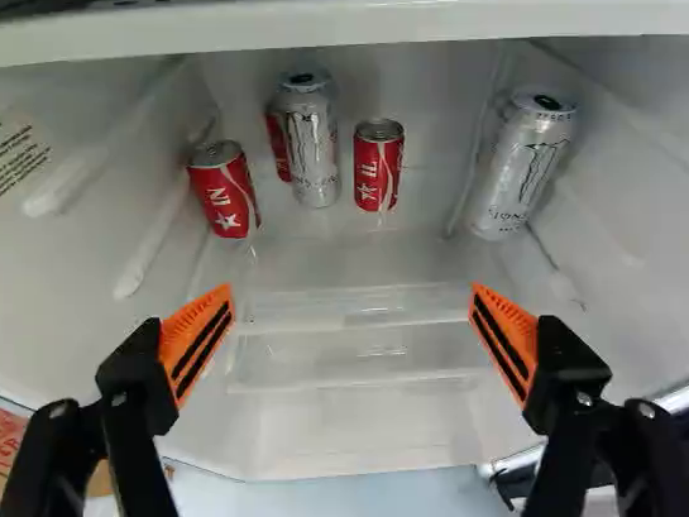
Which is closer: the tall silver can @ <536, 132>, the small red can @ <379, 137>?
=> tall silver can
